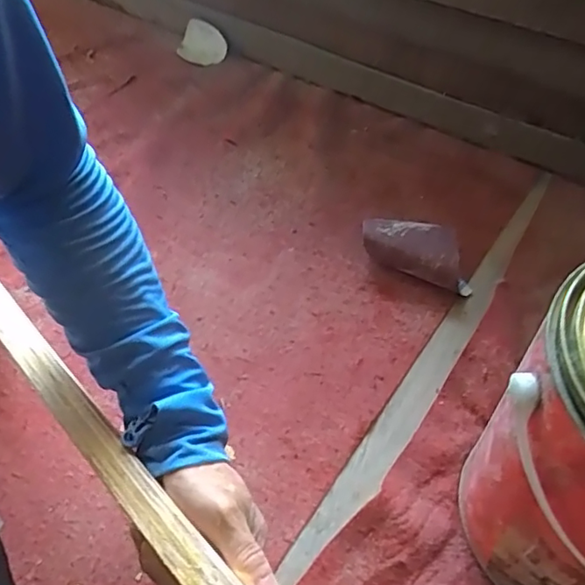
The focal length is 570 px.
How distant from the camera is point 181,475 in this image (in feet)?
1.204

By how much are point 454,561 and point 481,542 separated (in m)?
0.029

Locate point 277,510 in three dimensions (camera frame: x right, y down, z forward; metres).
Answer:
(-0.013, 0.187, 0.487)

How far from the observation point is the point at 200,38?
3.001 feet

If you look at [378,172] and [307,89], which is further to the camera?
[307,89]

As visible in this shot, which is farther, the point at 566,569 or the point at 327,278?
the point at 327,278

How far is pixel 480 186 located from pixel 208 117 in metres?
0.397

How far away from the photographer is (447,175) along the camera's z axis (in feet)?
2.557

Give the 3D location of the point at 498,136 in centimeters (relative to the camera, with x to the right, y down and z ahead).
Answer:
(28.3, -21.4, 77.6)

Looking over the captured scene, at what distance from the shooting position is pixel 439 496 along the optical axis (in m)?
0.489

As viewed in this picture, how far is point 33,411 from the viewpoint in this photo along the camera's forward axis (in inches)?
21.70

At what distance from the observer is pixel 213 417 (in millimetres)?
397

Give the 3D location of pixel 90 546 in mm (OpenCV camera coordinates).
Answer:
(-169, 213, 473)

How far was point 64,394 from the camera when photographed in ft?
1.372

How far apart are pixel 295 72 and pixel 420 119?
221 mm

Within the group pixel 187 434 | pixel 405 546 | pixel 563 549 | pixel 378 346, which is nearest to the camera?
pixel 563 549

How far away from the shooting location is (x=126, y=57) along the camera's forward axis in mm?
930

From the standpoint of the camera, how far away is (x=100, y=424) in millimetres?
400

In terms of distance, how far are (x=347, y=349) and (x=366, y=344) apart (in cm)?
2.1

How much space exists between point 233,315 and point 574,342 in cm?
38.1

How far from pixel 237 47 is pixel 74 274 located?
2.224 feet

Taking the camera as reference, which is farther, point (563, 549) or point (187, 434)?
point (187, 434)

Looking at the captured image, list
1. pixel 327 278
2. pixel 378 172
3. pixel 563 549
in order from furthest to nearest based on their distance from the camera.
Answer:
1. pixel 378 172
2. pixel 327 278
3. pixel 563 549
